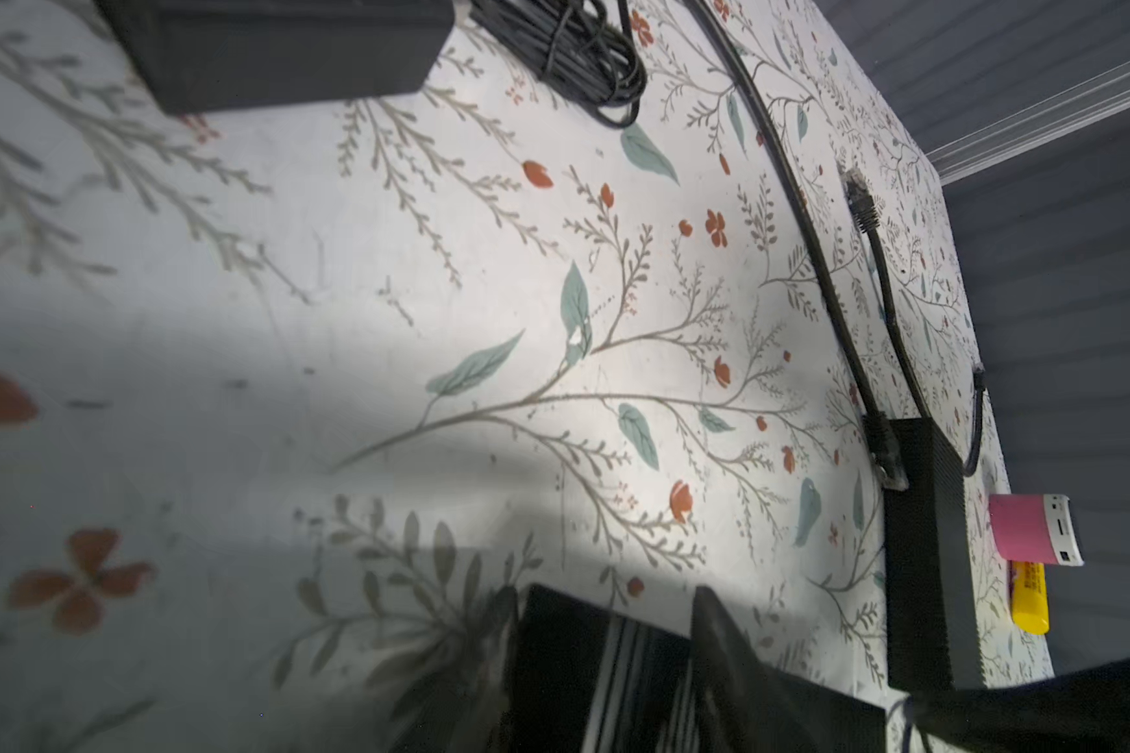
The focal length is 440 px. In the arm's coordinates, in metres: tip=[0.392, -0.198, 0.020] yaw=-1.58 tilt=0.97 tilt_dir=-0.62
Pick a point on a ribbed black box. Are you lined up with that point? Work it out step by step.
Ribbed black box: pixel (933, 621)
Going straight down, the gripper lands at: (598, 616)
Gap right in the image: about 0.220 m
Gap up in the image: about -0.036 m
Image right, in the arm's axes = (cos(yaw), sin(yaw)) = (cos(-1.58), sin(-1.58)) = (-0.009, -1.000)
Image up, in the arm's axes = (-sin(yaw), cos(yaw)) = (1.000, -0.009)
Move = gap right * image right + gap up * image up = 0.220 * (-0.009, -1.000) + (-0.036) * (1.000, -0.009) = (-0.038, -0.220) m
Goal = tip + move = (0.392, -0.198) + (-0.038, -0.220) = (0.354, -0.418) m
Length of the move = sqrt((-0.038)^2 + (-0.220)^2) = 0.223 m
Lined up (within 0.02 m)? 0.223 >= 0.02, so no
